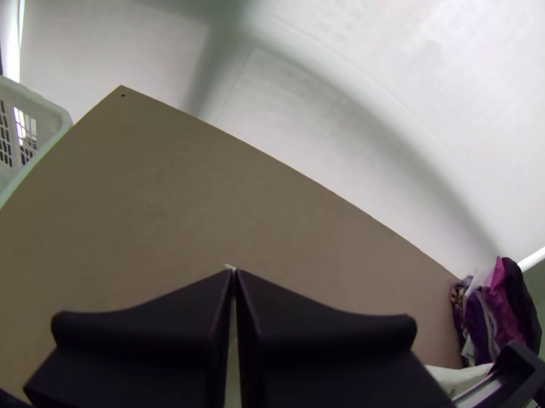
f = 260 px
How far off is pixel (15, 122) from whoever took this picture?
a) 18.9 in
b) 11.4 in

b) 11.4 in

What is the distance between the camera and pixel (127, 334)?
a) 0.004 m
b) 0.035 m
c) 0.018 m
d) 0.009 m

b) 0.035 m

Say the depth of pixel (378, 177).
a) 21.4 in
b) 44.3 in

a) 21.4 in

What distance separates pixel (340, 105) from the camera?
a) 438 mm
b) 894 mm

a) 438 mm

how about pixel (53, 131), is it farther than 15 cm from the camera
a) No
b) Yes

b) Yes

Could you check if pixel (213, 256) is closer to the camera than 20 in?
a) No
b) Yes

b) Yes

